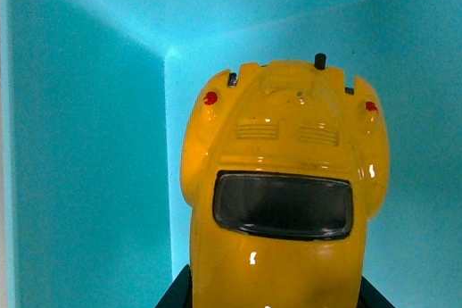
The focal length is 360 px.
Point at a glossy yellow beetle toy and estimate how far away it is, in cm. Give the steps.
Pixel: (278, 243)
Endpoints: (191, 227), (367, 227)
Apparent size = 367 - 191 = 176 px
Actual size ≈ 3.5 cm
Distance from the camera = focal length × actual size / apparent size = 360 × 3.5 / 176 = 7.2 cm
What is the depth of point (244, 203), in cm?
6.8
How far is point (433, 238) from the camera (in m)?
0.169
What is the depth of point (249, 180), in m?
0.068
